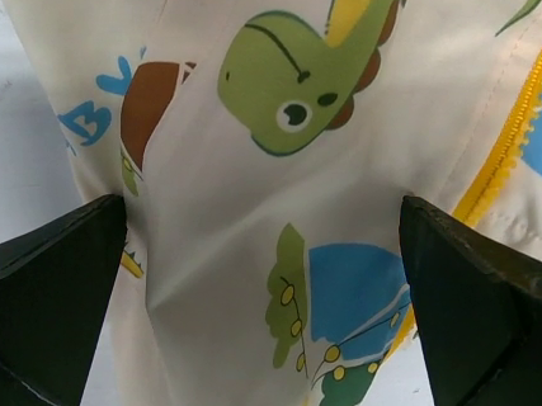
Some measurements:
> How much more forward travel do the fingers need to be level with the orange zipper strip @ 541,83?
0.023 m
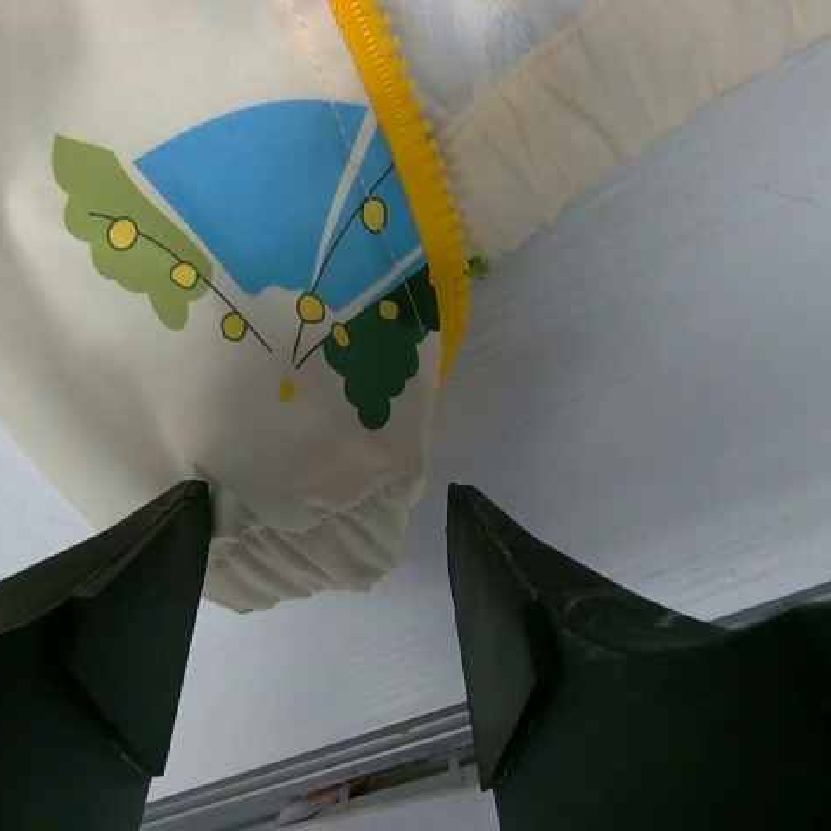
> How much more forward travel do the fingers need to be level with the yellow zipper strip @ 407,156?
0.029 m
